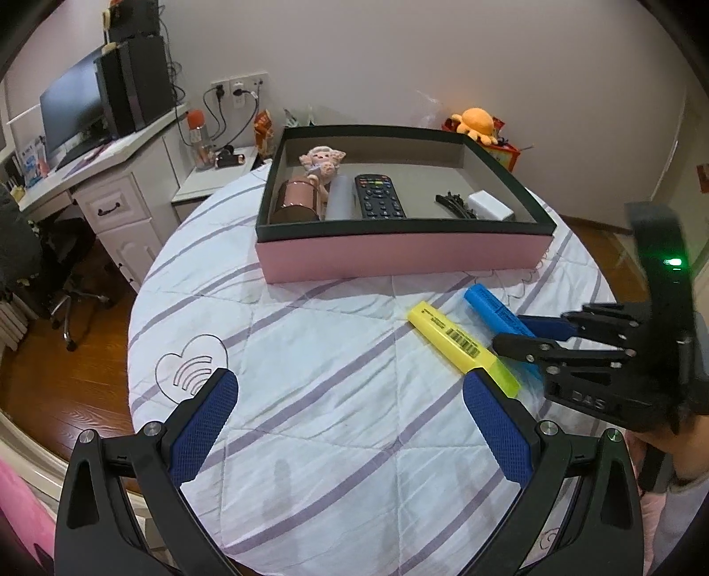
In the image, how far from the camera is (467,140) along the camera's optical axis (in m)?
0.35

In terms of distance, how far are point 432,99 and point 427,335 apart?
108.3 cm

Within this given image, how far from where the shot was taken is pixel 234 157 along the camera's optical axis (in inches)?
36.14

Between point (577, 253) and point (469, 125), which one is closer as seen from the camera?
point (577, 253)

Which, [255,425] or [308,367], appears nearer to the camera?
[255,425]

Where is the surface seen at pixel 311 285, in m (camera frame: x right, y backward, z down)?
(-0.030, -0.225, -0.005)

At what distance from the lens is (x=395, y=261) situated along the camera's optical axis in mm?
226

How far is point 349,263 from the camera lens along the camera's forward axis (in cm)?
22.2

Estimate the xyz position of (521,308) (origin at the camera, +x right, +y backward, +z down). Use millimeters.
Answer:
(161, -216, 16)

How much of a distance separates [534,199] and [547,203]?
5.618 ft

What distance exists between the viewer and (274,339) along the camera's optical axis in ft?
0.63

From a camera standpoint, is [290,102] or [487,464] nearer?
[487,464]

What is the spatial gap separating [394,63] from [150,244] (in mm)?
1182

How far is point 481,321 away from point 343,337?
4.55 inches

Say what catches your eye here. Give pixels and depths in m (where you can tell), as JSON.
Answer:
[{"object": "remote", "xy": [379, 197], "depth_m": 0.281}, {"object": "copper cylinder", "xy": [297, 206], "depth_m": 0.223}, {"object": "pink box", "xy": [399, 259], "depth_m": 0.224}, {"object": "white block", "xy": [490, 206], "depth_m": 0.272}, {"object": "orange plush", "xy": [477, 122], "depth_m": 0.874}, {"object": "monitor", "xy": [75, 111]}]

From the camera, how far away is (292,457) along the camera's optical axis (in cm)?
14.1

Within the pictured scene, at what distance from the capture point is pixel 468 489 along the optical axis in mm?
126

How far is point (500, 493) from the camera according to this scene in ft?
0.39
